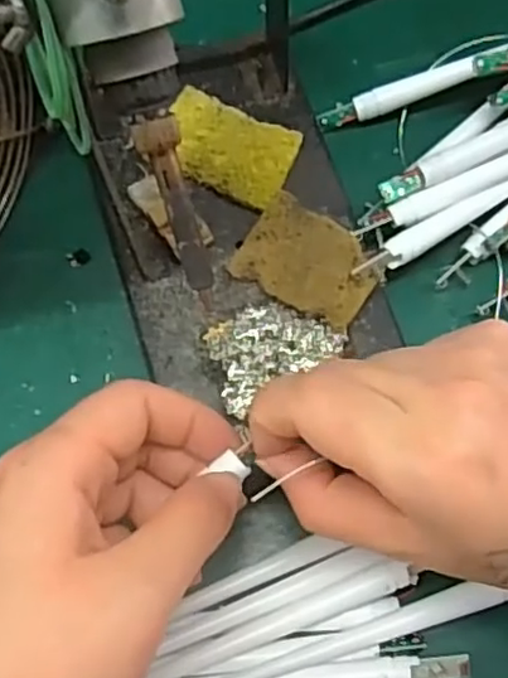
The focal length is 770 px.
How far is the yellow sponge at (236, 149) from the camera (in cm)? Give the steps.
Opposite edges: (169, 110), (294, 162)
True span ≈ 5.8 cm
Span in pixels = √((294 - 169)² + (162 - 110)²) = 135 px
Distance from the camera = focal length × true span / span in pixels = 770 × 5.8 / 135 = 33.1 cm
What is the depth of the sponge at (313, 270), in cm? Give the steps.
Opposite edges: (250, 230), (369, 298)
True span ≈ 5.6 cm
Span in pixels = √((369 - 250)² + (298 - 230)²) = 137 px
Distance from the camera = focal length × true span / span in pixels = 770 × 5.6 / 137 = 31.5 cm
